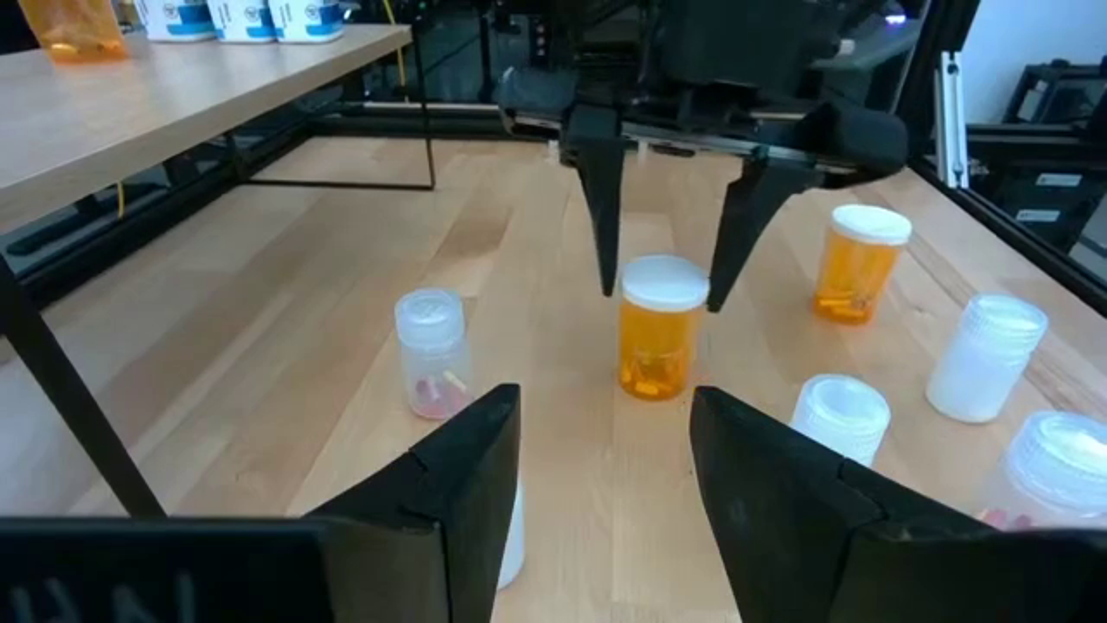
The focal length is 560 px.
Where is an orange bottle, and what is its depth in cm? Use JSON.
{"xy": [870, 231], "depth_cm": 33.3}
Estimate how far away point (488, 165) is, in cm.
62.5
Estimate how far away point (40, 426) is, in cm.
28.3
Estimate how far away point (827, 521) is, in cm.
6.1
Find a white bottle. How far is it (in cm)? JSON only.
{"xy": [298, 28], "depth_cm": 38.5}
